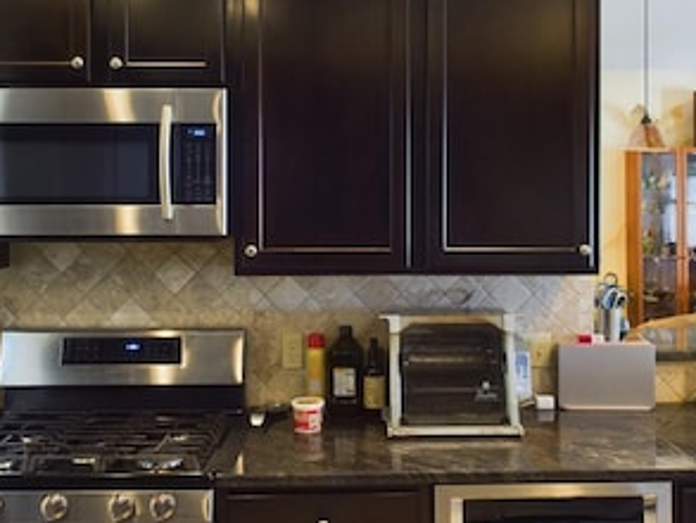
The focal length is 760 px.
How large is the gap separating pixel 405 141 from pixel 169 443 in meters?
1.10

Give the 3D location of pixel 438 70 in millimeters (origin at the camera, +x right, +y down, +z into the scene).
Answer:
(273, -576, 2240)

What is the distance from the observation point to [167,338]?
2517 mm

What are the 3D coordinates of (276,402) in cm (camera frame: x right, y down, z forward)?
(-24, 47, 260)

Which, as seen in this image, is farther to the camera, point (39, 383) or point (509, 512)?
point (39, 383)

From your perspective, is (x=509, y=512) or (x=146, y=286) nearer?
(x=509, y=512)

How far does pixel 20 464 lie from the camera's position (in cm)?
203

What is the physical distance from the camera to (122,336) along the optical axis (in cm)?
252

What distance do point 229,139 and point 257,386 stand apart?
0.86 metres

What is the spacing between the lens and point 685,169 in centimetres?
717

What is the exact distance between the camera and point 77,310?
2.61 m

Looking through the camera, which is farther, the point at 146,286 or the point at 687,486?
the point at 146,286

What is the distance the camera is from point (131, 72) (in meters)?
2.24

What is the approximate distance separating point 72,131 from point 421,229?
3.52ft

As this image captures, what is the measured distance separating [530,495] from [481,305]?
0.74 m

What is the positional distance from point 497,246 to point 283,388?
881 mm

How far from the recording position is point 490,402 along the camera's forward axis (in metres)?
2.34

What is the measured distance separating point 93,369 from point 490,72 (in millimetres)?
1568

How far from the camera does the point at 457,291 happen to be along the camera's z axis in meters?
2.58

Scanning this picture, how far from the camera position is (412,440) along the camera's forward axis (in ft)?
7.40

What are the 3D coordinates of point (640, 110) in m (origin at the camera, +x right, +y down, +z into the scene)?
(2.92, -1.51, 7.41)
